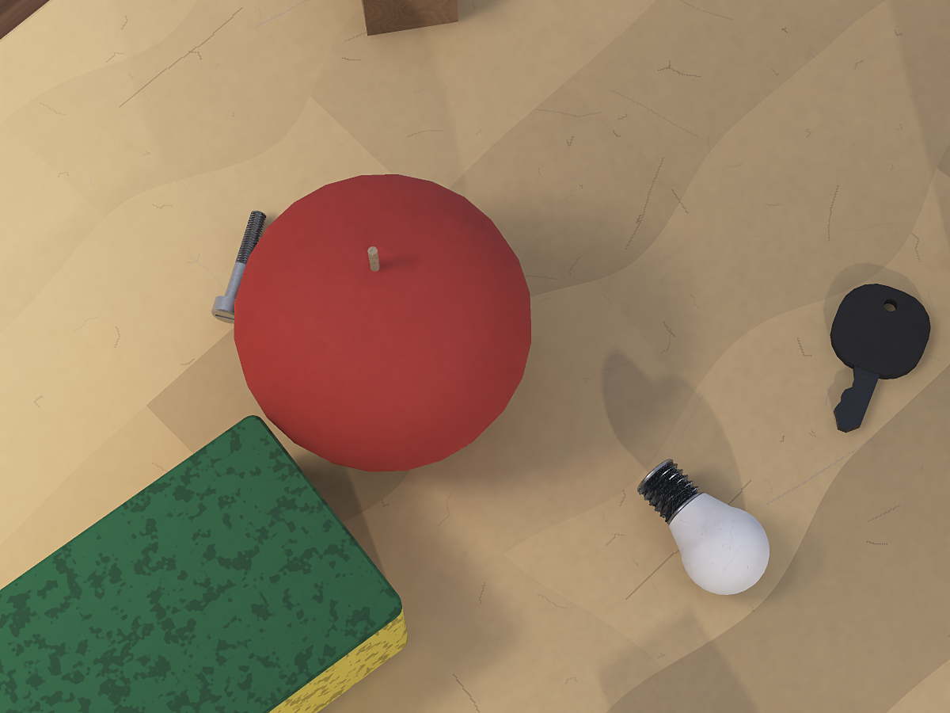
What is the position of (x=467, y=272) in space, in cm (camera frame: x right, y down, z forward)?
(-0.2, -2.2, 57.4)

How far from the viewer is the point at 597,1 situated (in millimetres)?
685

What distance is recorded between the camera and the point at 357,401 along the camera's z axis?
569 mm

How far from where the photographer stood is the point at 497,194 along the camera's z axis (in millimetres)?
660

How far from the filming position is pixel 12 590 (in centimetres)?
57.5

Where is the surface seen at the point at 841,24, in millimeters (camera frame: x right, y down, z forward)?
(115, -104, 680)

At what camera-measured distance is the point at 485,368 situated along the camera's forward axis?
1.893 ft

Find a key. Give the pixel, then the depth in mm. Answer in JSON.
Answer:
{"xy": [875, 344], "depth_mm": 636}

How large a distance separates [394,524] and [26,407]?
11.5 cm

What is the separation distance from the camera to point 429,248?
0.572 metres

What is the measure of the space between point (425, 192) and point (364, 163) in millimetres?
81

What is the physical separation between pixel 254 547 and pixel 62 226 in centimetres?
13.8

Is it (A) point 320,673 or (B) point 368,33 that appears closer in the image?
(A) point 320,673

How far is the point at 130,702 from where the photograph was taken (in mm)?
563

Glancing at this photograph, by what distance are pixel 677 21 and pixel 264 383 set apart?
192 millimetres

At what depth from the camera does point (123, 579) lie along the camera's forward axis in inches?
22.66

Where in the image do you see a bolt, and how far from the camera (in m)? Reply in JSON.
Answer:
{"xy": [247, 245], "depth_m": 0.648}

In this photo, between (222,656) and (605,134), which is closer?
(222,656)
